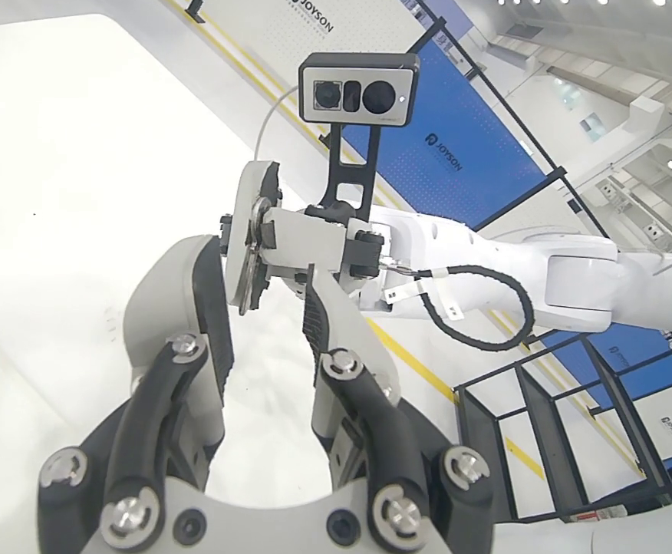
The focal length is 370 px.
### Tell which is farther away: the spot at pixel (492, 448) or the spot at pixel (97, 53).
the spot at pixel (492, 448)

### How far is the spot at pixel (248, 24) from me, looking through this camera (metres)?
2.63 metres

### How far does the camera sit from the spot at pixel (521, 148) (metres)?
3.01 metres

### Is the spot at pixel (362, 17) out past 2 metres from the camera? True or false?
true

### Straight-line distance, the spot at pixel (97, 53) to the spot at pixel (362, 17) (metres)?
2.65 metres

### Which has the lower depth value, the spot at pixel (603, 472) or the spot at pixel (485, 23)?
the spot at pixel (603, 472)

